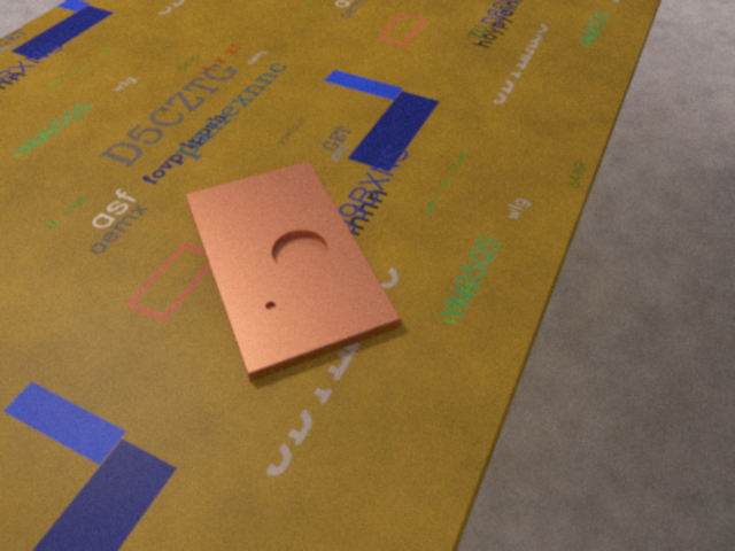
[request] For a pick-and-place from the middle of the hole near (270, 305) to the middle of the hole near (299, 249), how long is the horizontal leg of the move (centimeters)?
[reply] 4.4 centimeters
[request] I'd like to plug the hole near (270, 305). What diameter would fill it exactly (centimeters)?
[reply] 0.6 centimeters
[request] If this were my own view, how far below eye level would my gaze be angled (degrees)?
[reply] 50°
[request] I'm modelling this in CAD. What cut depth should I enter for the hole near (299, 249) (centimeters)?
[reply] 0.5 centimeters
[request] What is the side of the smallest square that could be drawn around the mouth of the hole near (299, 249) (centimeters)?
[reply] 3.4 centimeters
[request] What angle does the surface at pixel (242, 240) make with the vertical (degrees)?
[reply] 90°
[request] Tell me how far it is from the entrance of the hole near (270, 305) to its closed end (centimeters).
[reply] 0.3 centimeters
